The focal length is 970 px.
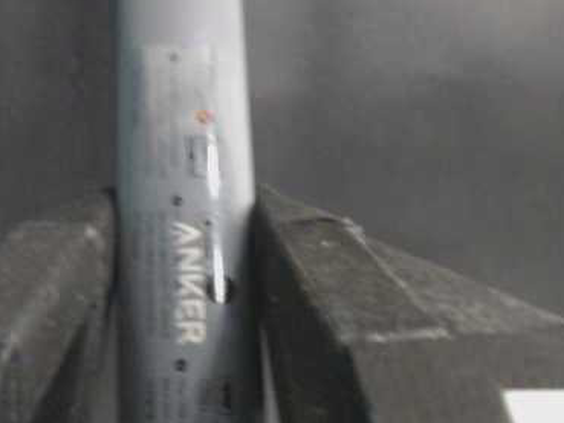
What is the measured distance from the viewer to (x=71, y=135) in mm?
240

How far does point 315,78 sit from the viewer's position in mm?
253

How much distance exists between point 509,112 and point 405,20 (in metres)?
0.037

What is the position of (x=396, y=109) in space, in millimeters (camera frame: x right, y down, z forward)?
(30, -27, 258)

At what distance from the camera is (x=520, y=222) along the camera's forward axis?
10.33 inches

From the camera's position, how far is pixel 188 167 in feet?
0.486

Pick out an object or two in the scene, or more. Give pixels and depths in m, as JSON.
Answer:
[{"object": "hub", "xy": [179, 214], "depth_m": 0.146}]

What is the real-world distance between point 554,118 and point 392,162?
0.151ft

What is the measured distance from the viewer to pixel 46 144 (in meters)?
0.239

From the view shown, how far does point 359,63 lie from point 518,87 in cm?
4.4

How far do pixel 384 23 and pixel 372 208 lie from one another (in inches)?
1.93

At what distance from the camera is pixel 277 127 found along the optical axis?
251 mm

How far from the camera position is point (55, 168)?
9.43 inches

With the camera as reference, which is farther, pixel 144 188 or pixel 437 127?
pixel 437 127

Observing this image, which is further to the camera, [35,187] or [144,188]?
[35,187]

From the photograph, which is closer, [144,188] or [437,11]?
[144,188]

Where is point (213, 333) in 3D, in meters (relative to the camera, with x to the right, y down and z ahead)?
(-0.010, 0.018, 0.143)

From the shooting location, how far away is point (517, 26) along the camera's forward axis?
10.46 inches
